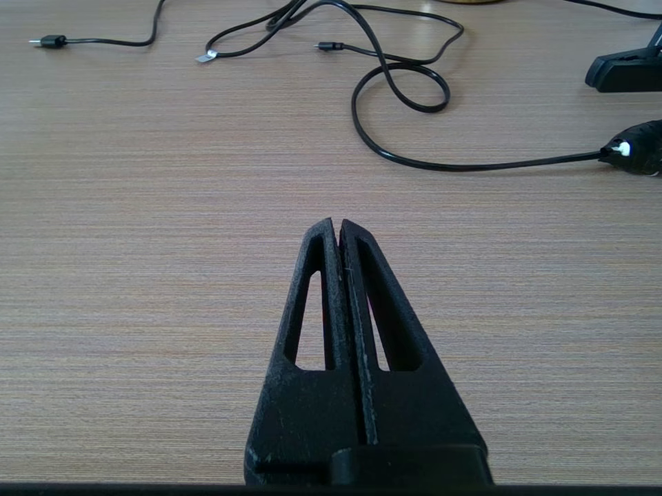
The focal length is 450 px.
Tell me the distance from the viewpoint to the surface at [581, 134]. Round it. Maybe 31 cm.
For this photo, is the surface at [578, 379] or the surface at [480, 216] closer to the camera? Should be the surface at [578, 379].
From this vantage point, how far off is the surface at [66, 230]? Round it. Estimated at 24 cm.
From the camera, how far is the surface at [607, 221]? Round it. Roughly 25 cm.
